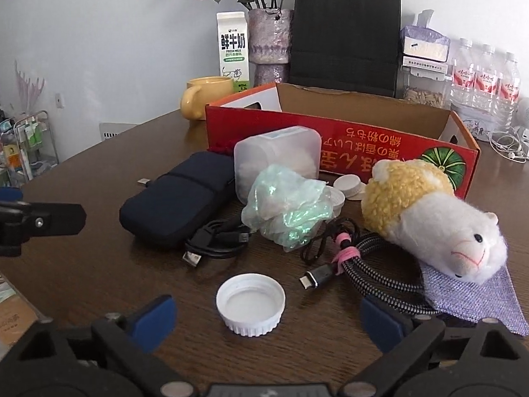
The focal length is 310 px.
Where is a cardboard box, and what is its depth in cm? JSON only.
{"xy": [363, 130], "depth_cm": 30.0}
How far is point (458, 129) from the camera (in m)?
0.35
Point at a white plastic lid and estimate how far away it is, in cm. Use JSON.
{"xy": [251, 300], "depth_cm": 18.6}
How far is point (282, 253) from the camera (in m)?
0.24
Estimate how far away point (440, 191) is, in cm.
18.9
